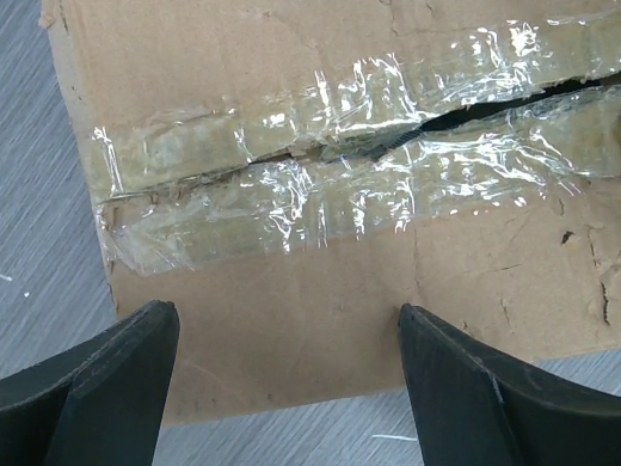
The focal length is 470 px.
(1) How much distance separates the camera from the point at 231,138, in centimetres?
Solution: About 15.4 cm.
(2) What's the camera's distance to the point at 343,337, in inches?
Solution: About 6.1 in.
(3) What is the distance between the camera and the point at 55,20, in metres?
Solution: About 0.161 m.
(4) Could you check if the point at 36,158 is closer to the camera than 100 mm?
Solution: No.
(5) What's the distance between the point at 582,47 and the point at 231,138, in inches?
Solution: About 4.4 in.
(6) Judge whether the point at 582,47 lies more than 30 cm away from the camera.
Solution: No.
